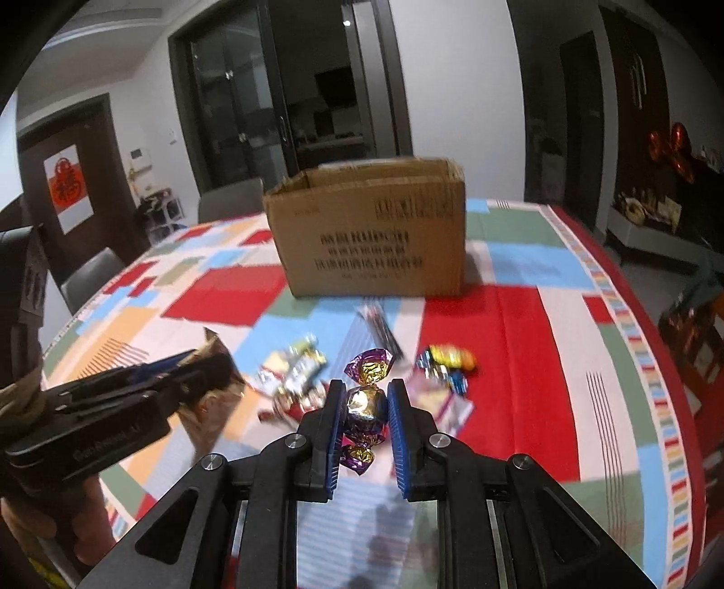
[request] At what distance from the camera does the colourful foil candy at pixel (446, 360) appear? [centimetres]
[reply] 24.6 centimetres
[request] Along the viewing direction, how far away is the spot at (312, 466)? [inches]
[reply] 2.7 inches
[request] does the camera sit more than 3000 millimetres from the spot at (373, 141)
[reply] no
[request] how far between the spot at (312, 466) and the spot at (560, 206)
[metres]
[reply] 3.716 metres
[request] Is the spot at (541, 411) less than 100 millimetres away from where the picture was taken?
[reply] no
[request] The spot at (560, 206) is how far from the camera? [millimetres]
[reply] 2605 millimetres
